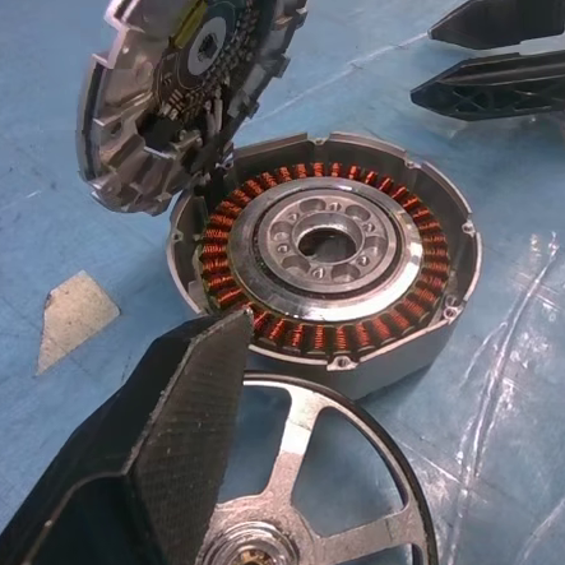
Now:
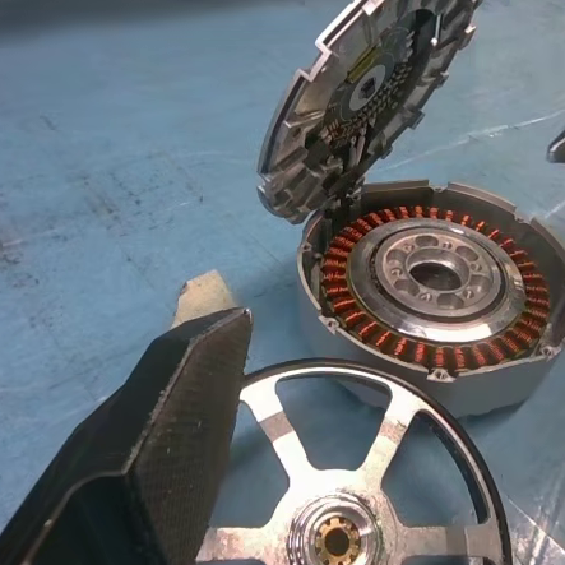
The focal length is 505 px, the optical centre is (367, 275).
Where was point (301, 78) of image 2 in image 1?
[99, 66]
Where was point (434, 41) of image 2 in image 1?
out of view
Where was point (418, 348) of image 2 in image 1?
[317, 333]
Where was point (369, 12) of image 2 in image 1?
out of view
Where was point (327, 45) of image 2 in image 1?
[121, 19]
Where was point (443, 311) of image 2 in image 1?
[338, 286]
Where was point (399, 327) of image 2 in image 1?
[293, 312]
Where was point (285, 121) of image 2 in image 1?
[95, 120]
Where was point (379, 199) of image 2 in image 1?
[255, 163]
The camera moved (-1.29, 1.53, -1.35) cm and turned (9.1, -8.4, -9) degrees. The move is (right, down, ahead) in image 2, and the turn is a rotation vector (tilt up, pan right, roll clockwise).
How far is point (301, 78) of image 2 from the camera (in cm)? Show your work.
In image 1: (99, 66)
Lens distortion: small
Corrected for the turn = (99, 66) rotated by (-9.1, 8.4, 9) degrees = (224, 135)
Disparity in x = 224 - 301 = -77 px
Pixels from centre = 224 - 367 = -143 px
Depth = (focal length * move right - pixels from centre * move ahead) / disparity = (505 * (-1.29) - (-143) * (-1.35)) / (-77) = (-651.45 - 193.05) / (-77) = -844.5 / (-77) = 11.0 cm
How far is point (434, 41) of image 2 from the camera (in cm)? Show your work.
In image 1: out of view, so can't triangulate
Depth by eye ~ 15.3 cm
